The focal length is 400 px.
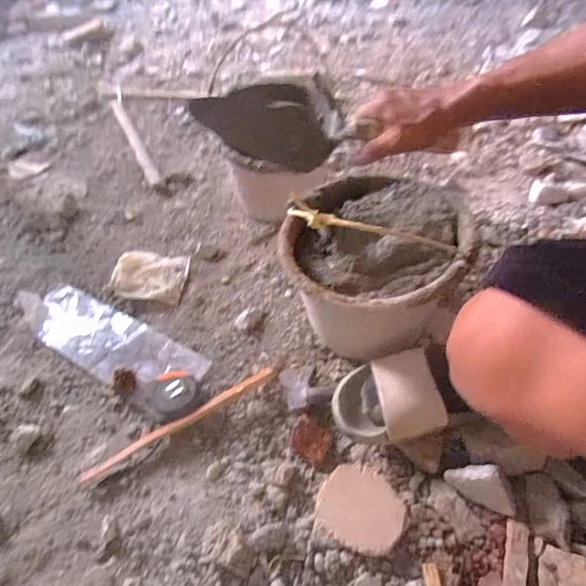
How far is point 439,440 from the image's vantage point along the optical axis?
1.729ft

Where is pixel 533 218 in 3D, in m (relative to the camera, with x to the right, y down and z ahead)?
(0.507, -0.156, 0.842)

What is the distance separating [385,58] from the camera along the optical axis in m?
1.597

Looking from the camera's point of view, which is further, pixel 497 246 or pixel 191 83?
pixel 191 83

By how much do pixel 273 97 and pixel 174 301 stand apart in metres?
0.477

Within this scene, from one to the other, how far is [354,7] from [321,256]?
220.2cm

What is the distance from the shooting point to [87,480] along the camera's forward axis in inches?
18.96

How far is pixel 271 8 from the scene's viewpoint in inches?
92.16

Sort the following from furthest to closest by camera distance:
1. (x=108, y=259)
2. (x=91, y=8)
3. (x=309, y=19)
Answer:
(x=91, y=8) → (x=309, y=19) → (x=108, y=259)

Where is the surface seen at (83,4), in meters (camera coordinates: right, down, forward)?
(-1.172, -1.611, 2.229)

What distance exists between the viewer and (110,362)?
0.619 meters

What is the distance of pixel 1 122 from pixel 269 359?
1.129 metres

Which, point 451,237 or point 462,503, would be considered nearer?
point 462,503

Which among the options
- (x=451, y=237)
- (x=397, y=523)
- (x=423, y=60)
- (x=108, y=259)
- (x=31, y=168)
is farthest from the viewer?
(x=423, y=60)

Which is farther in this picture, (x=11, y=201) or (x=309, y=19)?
(x=309, y=19)

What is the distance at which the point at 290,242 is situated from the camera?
0.538 metres

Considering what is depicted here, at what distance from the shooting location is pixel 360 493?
1.609 ft

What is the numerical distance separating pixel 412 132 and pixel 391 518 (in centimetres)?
43.4

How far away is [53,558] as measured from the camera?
0.441 meters

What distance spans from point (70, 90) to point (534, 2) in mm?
2253

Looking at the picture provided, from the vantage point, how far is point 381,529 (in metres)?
0.457

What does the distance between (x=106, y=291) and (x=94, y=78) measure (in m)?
1.210

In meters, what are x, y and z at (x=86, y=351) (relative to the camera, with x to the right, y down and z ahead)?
(-0.322, 0.092, 0.623)
